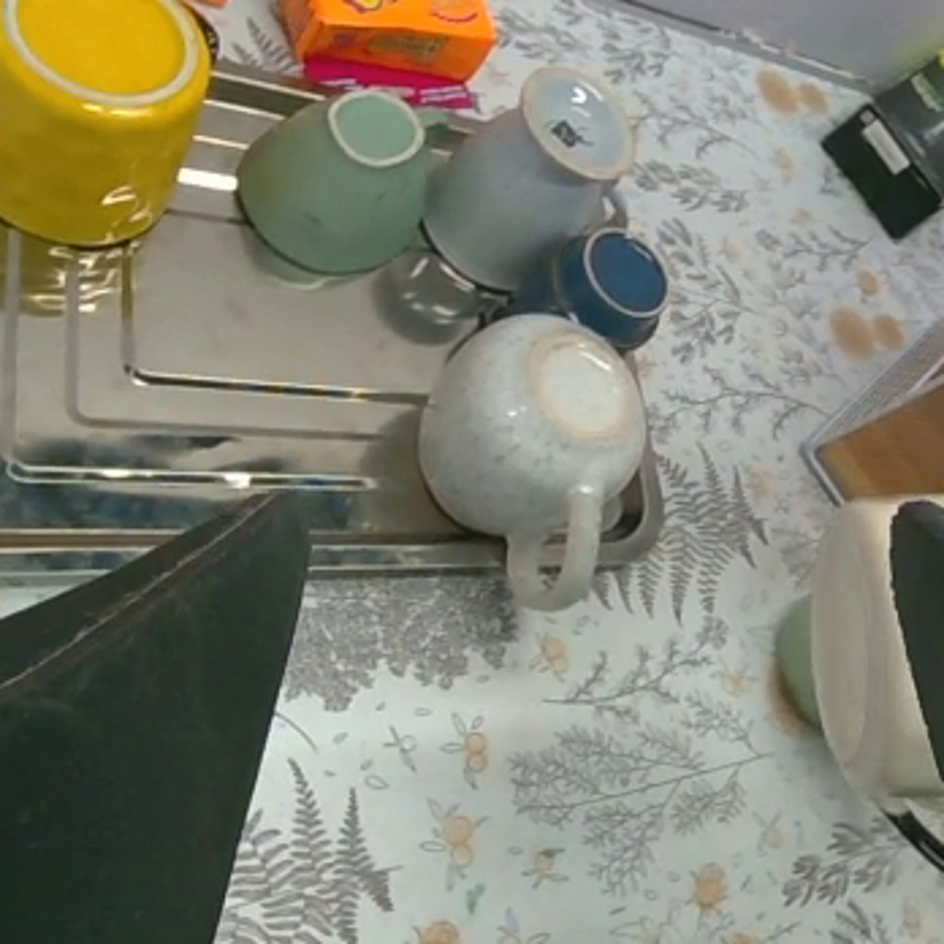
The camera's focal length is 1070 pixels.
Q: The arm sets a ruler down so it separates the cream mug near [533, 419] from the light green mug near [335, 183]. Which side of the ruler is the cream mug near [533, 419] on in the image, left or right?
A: right
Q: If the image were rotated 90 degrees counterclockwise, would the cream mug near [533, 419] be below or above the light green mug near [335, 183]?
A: above
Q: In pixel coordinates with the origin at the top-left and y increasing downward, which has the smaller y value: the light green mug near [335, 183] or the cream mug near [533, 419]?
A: the light green mug
